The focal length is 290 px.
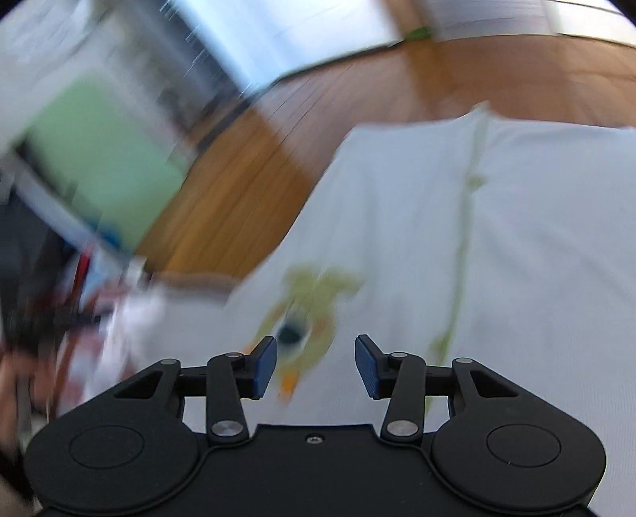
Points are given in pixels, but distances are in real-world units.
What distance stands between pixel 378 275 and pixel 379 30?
1085mm

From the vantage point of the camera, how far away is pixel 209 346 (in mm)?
344

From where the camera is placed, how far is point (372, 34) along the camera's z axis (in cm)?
84.6

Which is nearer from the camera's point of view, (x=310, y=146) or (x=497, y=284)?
(x=497, y=284)

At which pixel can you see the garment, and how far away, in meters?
(517, 239), 0.217 meters

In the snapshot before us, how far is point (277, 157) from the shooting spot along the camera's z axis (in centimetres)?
59.7

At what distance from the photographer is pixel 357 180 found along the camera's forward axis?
38.1 centimetres

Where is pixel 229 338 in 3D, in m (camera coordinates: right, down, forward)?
(-0.097, 0.072, 0.334)

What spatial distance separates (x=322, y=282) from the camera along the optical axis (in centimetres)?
30.1

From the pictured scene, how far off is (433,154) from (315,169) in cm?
20.7

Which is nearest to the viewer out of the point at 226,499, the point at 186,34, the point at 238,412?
the point at 226,499

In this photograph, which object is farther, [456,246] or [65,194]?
[65,194]

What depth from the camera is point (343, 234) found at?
32.9cm

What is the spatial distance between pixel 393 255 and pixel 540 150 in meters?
0.235

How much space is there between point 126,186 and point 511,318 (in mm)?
994

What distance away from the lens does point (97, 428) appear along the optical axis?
47 mm

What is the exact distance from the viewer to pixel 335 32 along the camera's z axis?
0.913 metres

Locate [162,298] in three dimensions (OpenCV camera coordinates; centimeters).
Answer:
(-26.9, 3.9, 48.3)
